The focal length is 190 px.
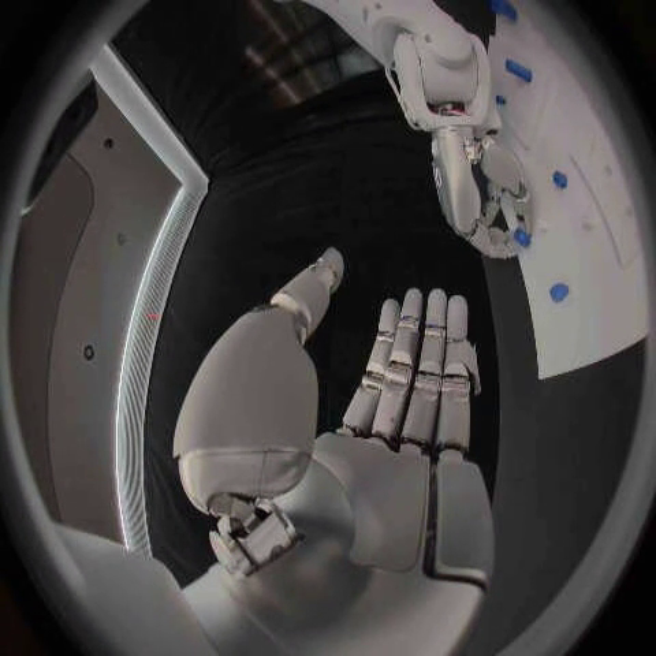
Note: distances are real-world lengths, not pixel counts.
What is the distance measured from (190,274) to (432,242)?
118.1cm

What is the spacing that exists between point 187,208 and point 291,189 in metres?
0.845

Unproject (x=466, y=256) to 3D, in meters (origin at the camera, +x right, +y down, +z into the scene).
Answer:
(0.468, -0.201, 0.532)

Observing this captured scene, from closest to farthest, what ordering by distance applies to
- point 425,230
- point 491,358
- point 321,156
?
point 491,358 < point 425,230 < point 321,156

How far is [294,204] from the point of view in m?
0.791

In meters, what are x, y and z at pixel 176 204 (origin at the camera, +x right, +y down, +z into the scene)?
(-1.064, -0.690, 0.930)

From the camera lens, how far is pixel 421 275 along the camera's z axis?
56.6cm

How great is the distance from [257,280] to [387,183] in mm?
643

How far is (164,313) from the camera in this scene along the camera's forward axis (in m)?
0.855

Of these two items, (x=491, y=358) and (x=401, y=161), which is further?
(x=401, y=161)

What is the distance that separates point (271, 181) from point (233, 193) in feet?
0.967

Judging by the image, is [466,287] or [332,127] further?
[332,127]

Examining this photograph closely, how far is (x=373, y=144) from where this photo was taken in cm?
80.5

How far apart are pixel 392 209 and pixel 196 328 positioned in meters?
0.949

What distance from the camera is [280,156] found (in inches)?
37.86

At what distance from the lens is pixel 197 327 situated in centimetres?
74.2

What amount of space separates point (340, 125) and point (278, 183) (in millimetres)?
545

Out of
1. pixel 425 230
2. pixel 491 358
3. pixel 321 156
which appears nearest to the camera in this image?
pixel 491 358

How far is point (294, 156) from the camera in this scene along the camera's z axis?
92.1 cm

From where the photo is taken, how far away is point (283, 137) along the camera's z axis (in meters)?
1.027

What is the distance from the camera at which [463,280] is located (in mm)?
515

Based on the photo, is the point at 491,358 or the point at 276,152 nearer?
the point at 491,358

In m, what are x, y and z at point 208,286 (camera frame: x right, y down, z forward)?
(-0.595, -0.166, 0.793)
